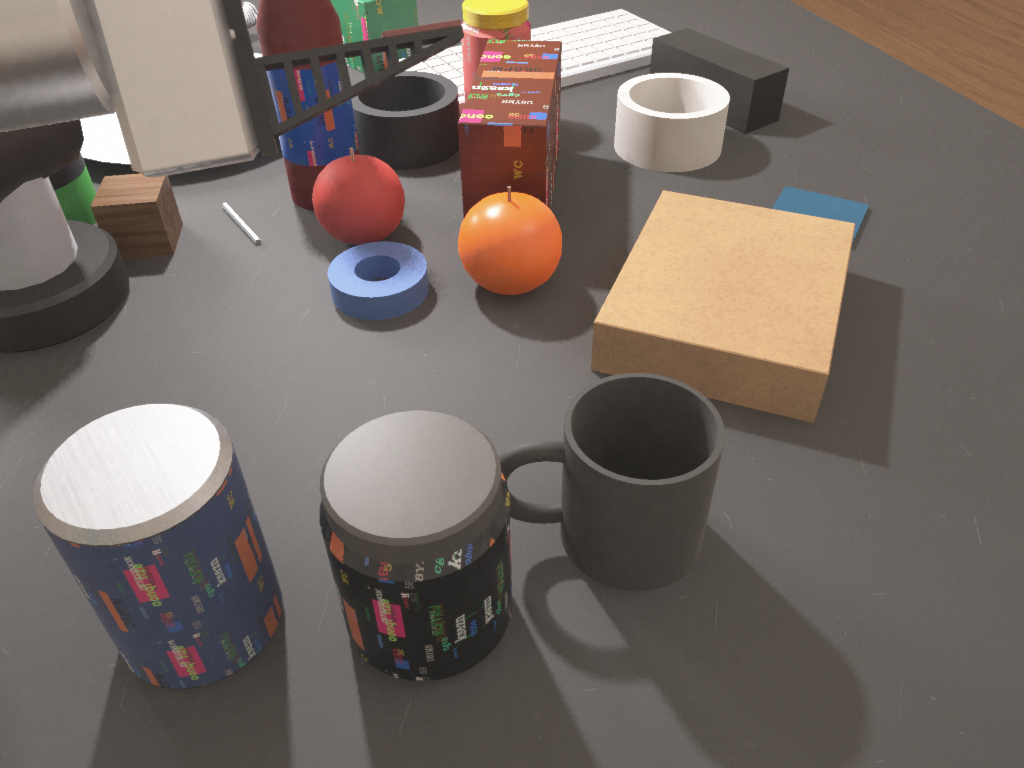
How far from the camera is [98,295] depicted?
0.56 meters

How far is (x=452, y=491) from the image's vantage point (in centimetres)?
32.8

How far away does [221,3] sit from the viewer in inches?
12.05

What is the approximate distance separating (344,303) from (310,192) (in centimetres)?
14.7

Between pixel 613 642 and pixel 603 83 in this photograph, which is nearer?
pixel 613 642

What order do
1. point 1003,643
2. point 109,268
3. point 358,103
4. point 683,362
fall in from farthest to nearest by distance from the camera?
point 358,103 > point 109,268 > point 683,362 > point 1003,643

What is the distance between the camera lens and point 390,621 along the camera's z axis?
1.119ft

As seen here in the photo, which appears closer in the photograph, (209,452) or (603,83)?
(209,452)

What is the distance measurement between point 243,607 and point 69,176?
1.431 ft

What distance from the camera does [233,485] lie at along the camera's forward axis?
0.33 m

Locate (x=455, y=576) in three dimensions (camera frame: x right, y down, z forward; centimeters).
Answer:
(-2.2, 7.4, 32.7)

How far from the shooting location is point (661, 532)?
38.1 centimetres

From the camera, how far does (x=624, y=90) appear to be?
2.413 ft

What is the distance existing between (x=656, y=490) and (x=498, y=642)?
0.331ft

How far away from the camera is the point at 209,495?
1.046ft

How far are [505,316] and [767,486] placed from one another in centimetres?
21.1

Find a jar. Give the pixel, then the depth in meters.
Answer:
(419, 543), 0.312 meters

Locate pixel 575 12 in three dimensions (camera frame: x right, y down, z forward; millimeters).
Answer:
(77, -451, 1028)
